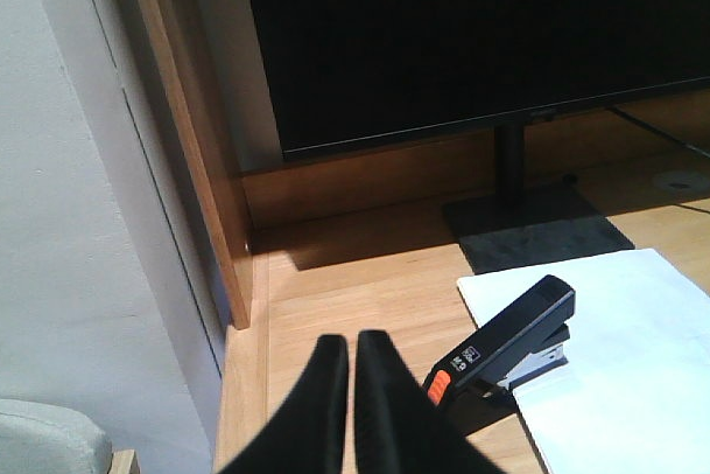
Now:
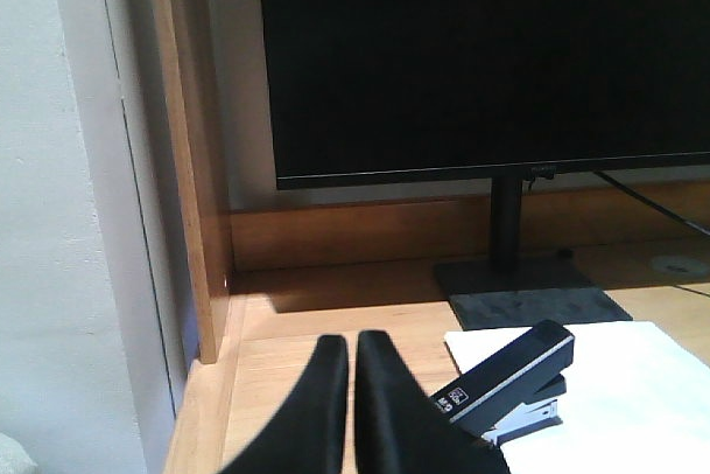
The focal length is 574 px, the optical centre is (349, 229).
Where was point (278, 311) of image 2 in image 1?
[299, 268]
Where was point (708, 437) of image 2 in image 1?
[702, 364]
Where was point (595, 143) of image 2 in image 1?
[592, 81]
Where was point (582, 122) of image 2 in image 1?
[579, 62]
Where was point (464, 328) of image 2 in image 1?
[475, 272]
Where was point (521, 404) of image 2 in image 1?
[529, 354]
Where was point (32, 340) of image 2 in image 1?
[80, 327]
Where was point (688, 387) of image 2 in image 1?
[685, 314]
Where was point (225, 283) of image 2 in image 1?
[246, 247]
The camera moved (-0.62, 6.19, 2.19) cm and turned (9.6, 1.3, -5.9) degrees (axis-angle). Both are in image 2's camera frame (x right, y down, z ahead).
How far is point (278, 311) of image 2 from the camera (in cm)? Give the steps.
In image 1: (299, 268)
Lens distortion: small
With the camera's turn undone = (299, 268) rotated by (-9.6, -1.3, 5.9) degrees = (276, 360)
Parallax in y = 360 - 311 = 49 px
Pixels from centre = 360 - 229 = 131 px
Depth = (focal length × move down - pixels from centre × move ahead) / parallax = (574 × 6.19 - 131 × 2.19) / 49 = (3553.06 - 286.89) / 49 = 3266.17 / 49 = 66.7 cm
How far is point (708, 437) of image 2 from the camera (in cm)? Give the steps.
In image 1: (702, 364)
Lens distortion: small
With the camera's turn undone = (702, 364) rotated by (-9.6, -1.3, 5.9) degrees = (684, 506)
Parallax in y = 506 - 437 = 69 px
Pixels from centre = 506 - 229 = 277 px
Depth = (focal length × move down - pixels from centre × move ahead) / parallax = (574 × 6.19 - 277 × 2.19) / 69 = (3553.06 - 606.63) / 69 = 2946.43 / 69 = 42.7 cm
